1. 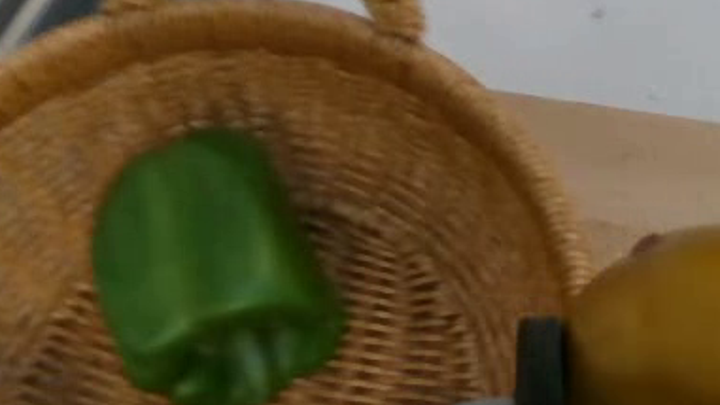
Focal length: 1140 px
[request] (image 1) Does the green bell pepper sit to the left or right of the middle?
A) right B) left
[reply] B
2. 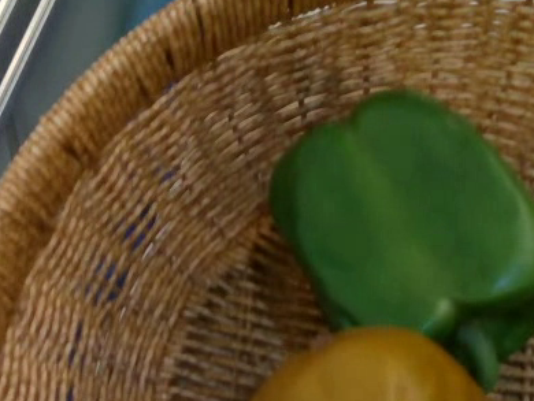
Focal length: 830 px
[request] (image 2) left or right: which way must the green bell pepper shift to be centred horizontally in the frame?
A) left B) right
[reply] A
